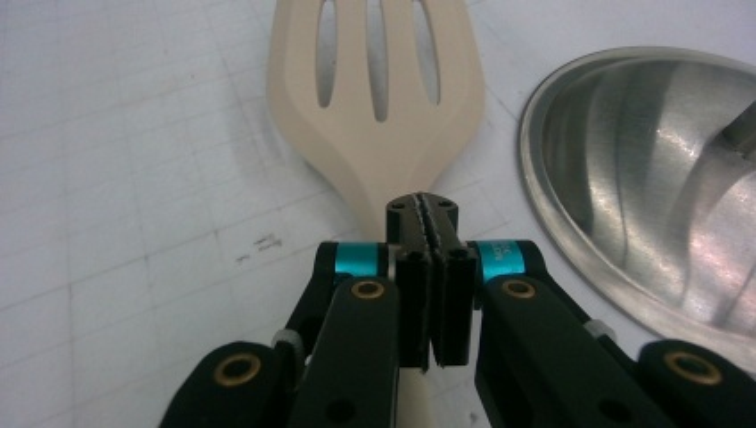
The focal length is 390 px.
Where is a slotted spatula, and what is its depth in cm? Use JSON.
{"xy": [382, 159], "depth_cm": 12.9}
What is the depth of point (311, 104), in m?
0.13
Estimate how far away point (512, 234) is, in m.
0.13
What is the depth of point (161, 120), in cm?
16.2
